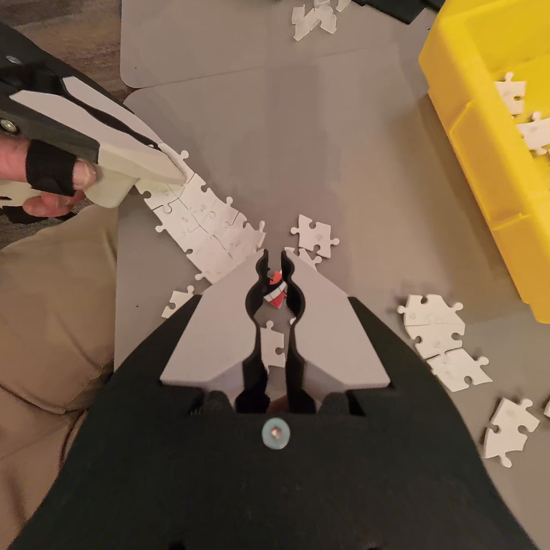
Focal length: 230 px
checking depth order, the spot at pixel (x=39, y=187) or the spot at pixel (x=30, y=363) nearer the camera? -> The spot at pixel (x=39, y=187).
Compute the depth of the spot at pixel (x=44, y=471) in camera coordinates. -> Around 22.8 centimetres.
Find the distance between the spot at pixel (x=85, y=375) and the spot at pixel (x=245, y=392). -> Around 24.3 centimetres.
